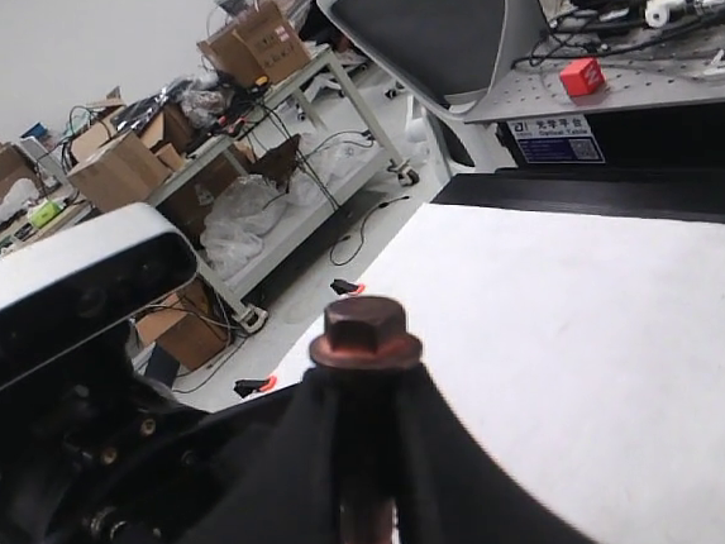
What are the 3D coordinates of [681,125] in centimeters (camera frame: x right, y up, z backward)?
(32.0, 14.7, -62.1)

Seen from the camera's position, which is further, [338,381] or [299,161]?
[299,161]

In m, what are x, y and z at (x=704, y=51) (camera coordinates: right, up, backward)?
(0.349, 0.226, -0.631)

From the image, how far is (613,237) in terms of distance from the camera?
601mm

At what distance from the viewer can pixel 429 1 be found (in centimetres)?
119.2

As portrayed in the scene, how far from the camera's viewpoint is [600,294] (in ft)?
1.799

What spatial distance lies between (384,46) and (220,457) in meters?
1.297

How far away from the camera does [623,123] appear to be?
2.211 ft

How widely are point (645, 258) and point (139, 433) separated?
47.3 cm

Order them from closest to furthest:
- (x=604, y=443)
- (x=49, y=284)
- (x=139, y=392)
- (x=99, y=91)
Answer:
(x=49, y=284)
(x=139, y=392)
(x=604, y=443)
(x=99, y=91)

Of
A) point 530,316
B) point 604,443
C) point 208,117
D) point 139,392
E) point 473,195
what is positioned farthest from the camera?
point 208,117

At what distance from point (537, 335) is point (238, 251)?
2433mm

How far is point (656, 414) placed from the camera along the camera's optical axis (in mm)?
424

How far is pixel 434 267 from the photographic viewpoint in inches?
28.77

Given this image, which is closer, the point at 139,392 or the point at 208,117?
the point at 139,392

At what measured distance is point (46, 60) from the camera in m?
3.538

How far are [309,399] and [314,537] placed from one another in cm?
3.8

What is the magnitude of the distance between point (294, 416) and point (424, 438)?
0.022 meters

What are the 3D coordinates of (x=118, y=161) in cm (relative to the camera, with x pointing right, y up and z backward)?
(-90.4, 41.1, -229.8)

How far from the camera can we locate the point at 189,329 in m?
2.700

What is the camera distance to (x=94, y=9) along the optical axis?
11.667 ft

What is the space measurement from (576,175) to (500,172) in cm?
12.0

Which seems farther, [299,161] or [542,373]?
[299,161]
